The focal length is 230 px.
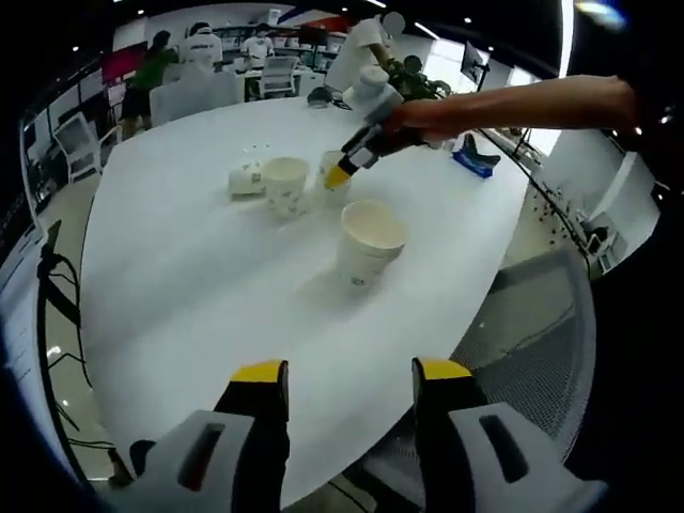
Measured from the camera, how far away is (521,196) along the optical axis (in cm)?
75.4

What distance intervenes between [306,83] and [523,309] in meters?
3.475

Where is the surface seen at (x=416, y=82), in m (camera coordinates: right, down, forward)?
(0.254, -0.635, 0.618)

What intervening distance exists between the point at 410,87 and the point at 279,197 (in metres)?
0.691

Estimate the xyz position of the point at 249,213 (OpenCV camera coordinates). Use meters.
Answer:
(-0.164, -0.073, 0.352)

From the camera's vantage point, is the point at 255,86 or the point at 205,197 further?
the point at 255,86

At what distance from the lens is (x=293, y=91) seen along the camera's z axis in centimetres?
246.0

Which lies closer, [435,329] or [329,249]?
[435,329]

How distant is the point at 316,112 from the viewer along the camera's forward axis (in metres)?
0.817

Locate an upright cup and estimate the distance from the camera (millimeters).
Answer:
(371, 243), 222 millimeters

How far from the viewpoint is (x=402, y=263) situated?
0.346m

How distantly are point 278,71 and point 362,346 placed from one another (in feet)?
10.631

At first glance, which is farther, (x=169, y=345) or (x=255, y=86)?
(x=255, y=86)

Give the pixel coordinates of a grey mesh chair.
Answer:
(534,321)

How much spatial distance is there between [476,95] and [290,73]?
10.334ft

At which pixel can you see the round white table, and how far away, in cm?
(192,290), 24.5 cm

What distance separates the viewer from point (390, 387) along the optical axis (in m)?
0.222

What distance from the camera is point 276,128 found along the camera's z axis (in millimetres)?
622

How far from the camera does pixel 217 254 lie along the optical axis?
28.7 cm

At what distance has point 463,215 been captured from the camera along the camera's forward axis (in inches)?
19.19

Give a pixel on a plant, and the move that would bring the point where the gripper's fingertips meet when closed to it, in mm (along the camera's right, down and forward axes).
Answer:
(412,78), offset (243, -706, 492)
